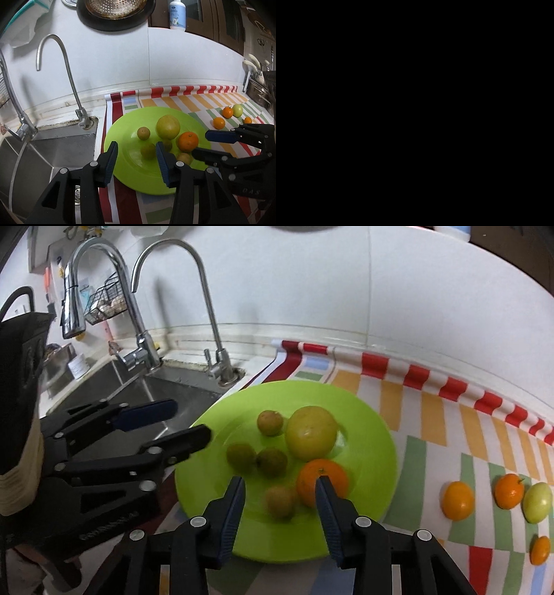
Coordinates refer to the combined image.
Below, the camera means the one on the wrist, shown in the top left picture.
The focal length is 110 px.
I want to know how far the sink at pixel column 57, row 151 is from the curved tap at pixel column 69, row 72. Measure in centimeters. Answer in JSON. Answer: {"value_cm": 21.4}
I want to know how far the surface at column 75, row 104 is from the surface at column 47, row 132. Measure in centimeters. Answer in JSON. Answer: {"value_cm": 15.5}
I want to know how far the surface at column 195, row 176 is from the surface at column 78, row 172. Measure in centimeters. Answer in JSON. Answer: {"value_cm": 9.4}
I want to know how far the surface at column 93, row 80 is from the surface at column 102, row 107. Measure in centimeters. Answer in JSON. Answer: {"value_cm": 9.7}
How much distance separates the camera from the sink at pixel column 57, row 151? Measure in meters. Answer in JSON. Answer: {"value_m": 0.224}
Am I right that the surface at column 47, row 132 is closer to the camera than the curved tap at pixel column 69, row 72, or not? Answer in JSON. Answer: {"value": false}
